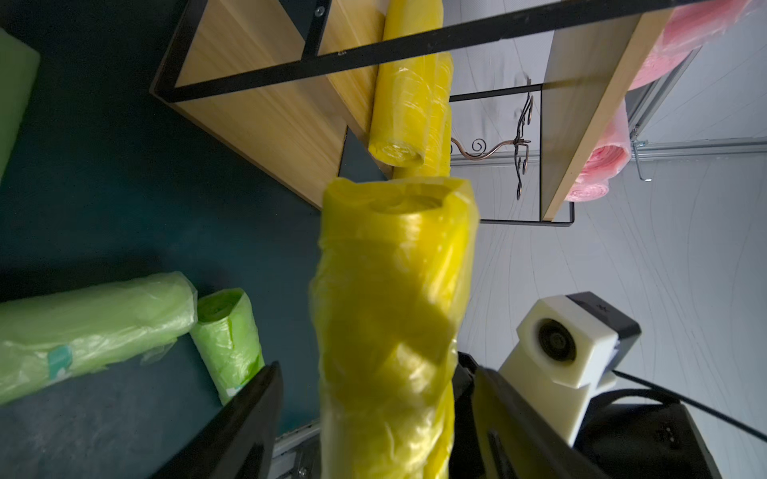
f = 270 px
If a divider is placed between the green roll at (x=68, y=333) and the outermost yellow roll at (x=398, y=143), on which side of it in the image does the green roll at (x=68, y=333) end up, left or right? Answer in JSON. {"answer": "left"}
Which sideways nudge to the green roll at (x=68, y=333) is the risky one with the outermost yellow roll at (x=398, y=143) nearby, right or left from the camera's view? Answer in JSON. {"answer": "right"}
